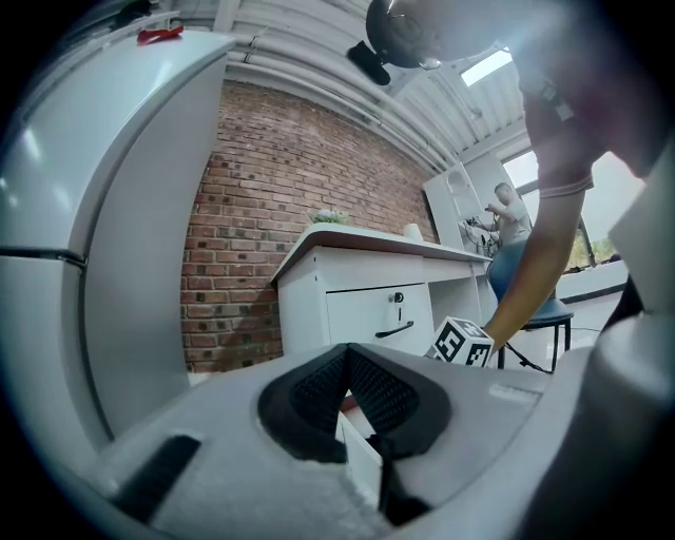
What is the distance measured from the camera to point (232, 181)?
2.263ft

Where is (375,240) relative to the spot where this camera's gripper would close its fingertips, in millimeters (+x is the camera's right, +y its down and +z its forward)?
(55, -102, 165)

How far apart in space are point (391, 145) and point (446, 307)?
207.7 cm

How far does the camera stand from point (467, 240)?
5.348 ft

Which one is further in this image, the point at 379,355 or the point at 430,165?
the point at 430,165

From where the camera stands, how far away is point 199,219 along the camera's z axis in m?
0.58

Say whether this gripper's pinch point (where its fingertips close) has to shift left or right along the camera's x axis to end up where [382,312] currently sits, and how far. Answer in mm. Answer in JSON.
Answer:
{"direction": "right", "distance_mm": 77}

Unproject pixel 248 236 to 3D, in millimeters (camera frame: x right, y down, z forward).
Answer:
(-442, -154, 697)

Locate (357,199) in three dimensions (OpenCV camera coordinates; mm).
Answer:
(123, -516, 1135)

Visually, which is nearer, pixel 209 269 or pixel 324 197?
pixel 209 269

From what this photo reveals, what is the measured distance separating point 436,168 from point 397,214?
178.9cm

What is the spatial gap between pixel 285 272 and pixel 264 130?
1092 millimetres

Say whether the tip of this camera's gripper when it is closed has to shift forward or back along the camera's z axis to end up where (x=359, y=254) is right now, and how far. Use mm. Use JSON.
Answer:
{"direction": "forward", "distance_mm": 196}

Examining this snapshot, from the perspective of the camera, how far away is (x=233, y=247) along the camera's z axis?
0.65 metres

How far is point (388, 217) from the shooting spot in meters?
1.29

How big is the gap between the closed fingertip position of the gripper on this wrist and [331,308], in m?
0.15

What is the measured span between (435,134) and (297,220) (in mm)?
2708

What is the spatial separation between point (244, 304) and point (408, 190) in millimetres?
1872

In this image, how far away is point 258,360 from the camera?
0.61 meters

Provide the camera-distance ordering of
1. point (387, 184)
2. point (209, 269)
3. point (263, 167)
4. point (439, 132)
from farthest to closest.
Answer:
point (439, 132), point (387, 184), point (263, 167), point (209, 269)

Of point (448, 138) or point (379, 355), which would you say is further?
point (448, 138)

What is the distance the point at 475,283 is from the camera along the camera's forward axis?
26.28 inches

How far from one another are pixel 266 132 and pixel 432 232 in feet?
6.24

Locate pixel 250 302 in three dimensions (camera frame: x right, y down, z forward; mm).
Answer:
(-402, 150, 650)

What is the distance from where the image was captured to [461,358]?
0.606 ft

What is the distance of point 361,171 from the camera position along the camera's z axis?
1.24m

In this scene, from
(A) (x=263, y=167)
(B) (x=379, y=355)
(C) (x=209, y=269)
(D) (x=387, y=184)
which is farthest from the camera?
(D) (x=387, y=184)
